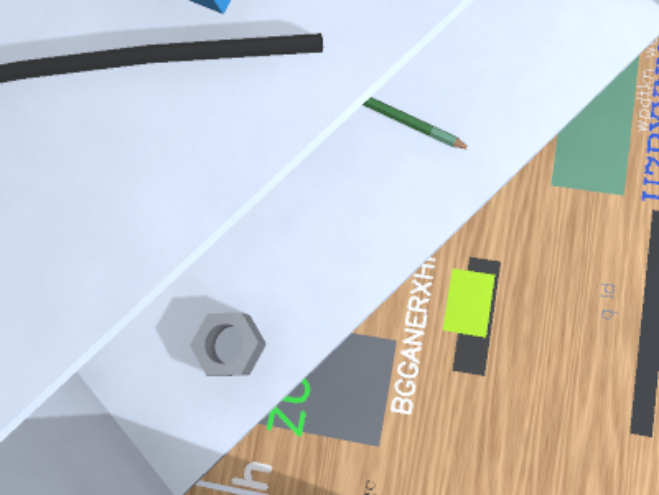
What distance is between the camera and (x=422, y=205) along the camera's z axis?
52.0cm

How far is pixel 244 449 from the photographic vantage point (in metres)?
0.52

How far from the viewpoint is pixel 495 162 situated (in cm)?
51.7

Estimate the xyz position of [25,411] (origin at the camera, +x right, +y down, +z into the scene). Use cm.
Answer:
(-8.3, 4.5, 22.6)

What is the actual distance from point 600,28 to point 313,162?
0.711 ft

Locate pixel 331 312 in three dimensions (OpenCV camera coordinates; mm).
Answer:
(2, 42, 518)

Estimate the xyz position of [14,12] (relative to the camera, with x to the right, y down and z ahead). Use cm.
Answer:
(-9.8, -7.3, 24.8)

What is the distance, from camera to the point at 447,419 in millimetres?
500

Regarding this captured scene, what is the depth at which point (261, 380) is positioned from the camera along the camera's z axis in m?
0.52

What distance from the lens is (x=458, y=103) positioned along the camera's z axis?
1.733 ft

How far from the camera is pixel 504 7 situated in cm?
53.5

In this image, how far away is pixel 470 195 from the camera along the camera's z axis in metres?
0.52

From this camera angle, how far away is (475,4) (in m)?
0.54
